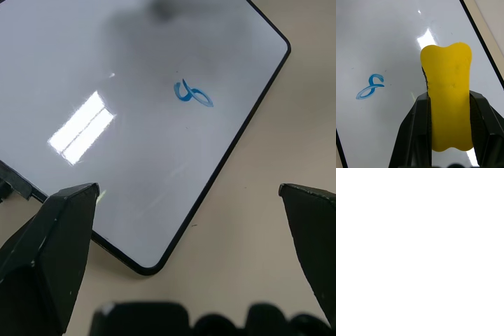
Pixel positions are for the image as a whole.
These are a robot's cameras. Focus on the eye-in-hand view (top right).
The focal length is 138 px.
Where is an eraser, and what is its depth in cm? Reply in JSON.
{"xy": [447, 94], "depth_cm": 8.8}
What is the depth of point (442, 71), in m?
0.09
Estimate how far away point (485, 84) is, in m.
0.14
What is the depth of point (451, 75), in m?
0.09
